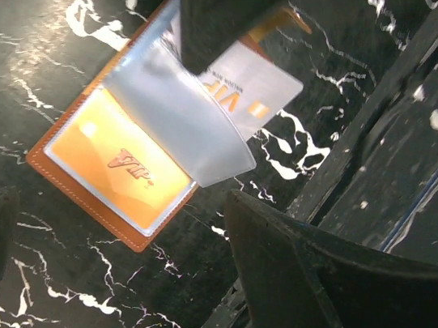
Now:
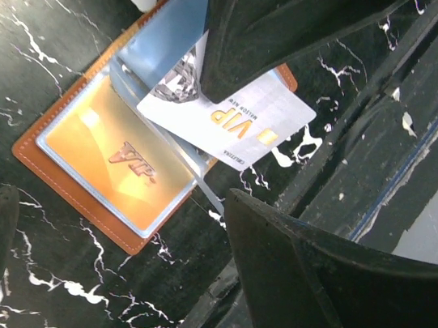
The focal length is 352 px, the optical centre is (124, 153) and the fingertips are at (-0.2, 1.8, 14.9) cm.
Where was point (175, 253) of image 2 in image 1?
[181, 268]
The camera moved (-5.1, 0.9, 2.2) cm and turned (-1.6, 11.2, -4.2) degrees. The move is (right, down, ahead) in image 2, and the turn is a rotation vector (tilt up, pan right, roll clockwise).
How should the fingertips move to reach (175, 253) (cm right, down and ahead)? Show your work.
Match in image 1: (181, 268)
Lens distortion: small
Without the rotation = (181, 268) rotated by (1.6, -11.2, 4.2) degrees = (104, 257)
Disparity in x = 104 - 175 = -71 px
Pixels from centre = 104 - 124 = -20 px
Depth = (focal length * move right - pixels from centre * move ahead) / disparity = (352 * (-5.1) - (-20) * 2.2) / (-71) = (-1795.2 - (-44)) / (-71) = -1751.2 / (-71) = 24.7 cm
Right of the camera = (x - centre x) * depth / focal length = (175 - 124) * 24.7 / 352 = 3.6 cm
Down from the camera = (y - centre y) * depth / focal length = (253 - 153) * 24.7 / 352 = 7.0 cm
Offset = (right, down, depth) - fingertips = (3.6, 7.0, 24.7) - (-0.2, 1.8, 14.9) = (3.8, 5.2, 9.8) cm
Would closing now pinch that exact spot? no
